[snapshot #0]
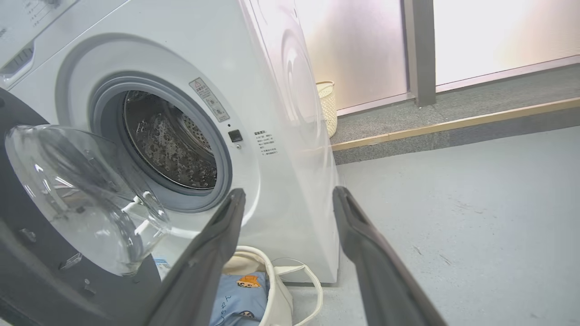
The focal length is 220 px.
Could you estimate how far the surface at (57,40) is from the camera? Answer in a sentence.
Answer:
From the viewpoint of this photo, the surface at (57,40) is 0.38m away.
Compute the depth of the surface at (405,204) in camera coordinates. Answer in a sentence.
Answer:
From where the picture was taken, the surface at (405,204) is about 0.77m away.
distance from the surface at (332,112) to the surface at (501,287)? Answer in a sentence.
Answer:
Taking depth into account, the surface at (332,112) and the surface at (501,287) are 0.84m apart.
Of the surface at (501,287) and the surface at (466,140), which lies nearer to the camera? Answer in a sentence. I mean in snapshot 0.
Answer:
Of the surface at (501,287) and the surface at (466,140), the one in front from the camera's view is the surface at (501,287).
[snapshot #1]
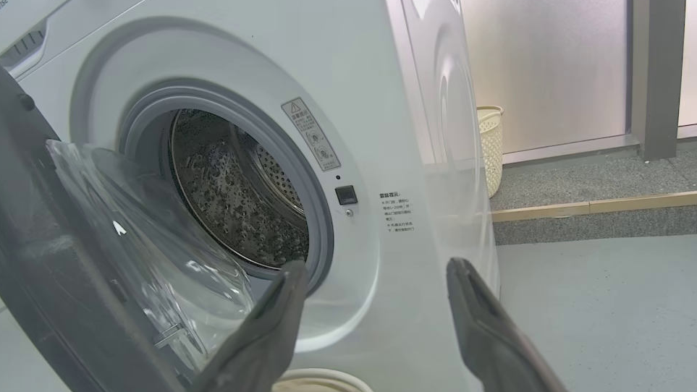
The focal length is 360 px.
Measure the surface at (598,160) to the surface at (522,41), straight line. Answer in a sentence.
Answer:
Going straight from the surface at (598,160) to the surface at (522,41) covers 0.45m.
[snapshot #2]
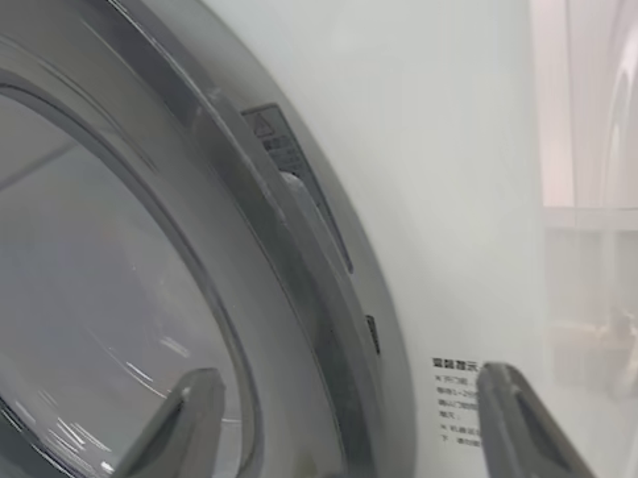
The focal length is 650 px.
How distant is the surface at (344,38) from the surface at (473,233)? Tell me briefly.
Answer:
Straight-line distance, the surface at (473,233) to the surface at (344,38): 0.09m.
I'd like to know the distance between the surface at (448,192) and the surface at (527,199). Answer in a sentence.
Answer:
The direct distance between the surface at (448,192) and the surface at (527,199) works out to 0.03m.
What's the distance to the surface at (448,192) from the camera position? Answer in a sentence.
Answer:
The image puts the surface at (448,192) at a depth of 0.25m.
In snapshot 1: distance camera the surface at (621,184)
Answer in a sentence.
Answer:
The surface at (621,184) has a depth from the camera of 0.93m.
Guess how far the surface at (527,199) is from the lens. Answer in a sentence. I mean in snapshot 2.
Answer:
Along the camera's viewing axis, the surface at (527,199) is 0.23m out.
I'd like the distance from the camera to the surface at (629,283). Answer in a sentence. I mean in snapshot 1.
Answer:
From the lens, the surface at (629,283) is about 0.75m away.
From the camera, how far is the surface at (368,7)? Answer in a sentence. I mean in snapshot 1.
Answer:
Measured from the camera, the surface at (368,7) is 0.31m away.
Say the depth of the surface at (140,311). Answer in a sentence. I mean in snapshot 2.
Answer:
The surface at (140,311) is at a depth of 0.46m.
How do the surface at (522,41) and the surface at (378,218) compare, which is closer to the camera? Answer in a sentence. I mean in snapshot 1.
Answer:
Of the two, the surface at (522,41) and the surface at (378,218), the one nearest the camera is the surface at (378,218).
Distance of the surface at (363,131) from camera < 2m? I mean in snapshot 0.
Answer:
yep
